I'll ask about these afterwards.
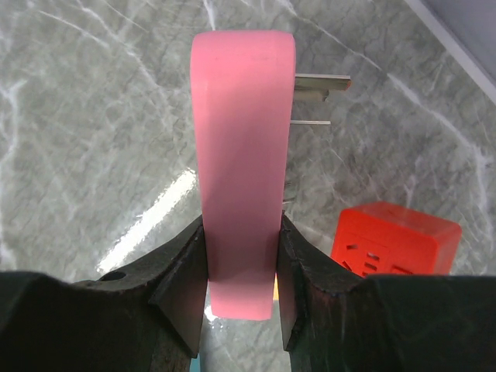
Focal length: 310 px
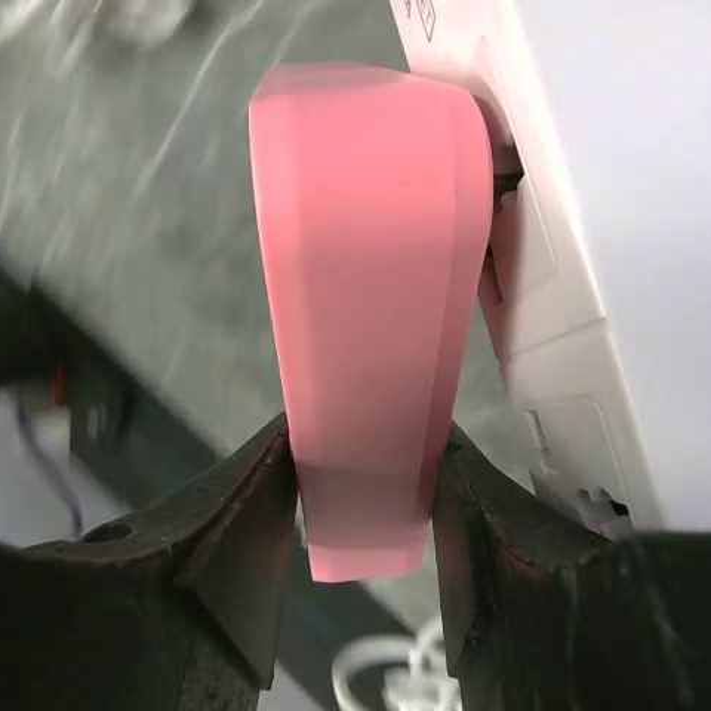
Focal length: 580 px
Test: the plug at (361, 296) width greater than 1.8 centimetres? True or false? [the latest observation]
True
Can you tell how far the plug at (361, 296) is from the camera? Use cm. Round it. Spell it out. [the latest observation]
Eight centimetres
